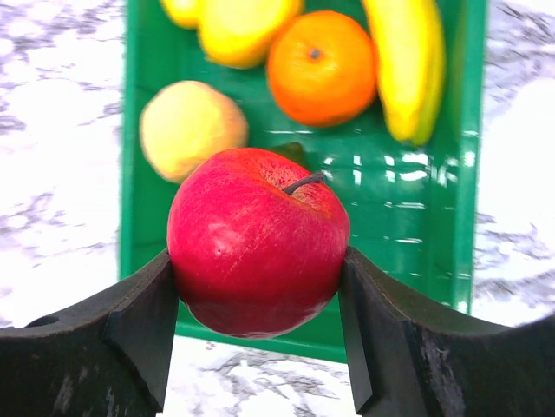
Q1. With pixel x increasing to the right, is the green tray at pixel (409, 199)'s x-coordinate minus the image centre's x negative or positive?
A1. Positive

Q2. Suppose the green tray at pixel (409, 199) gets nudged to the left in the picture; would it end up more centred?
A2. Yes

Q3. In pixel coordinates with the origin at the top-left and y increasing downward, which has the smaller y value: the orange fruit at pixel (321, 65) or the red apple?
A3. The orange fruit

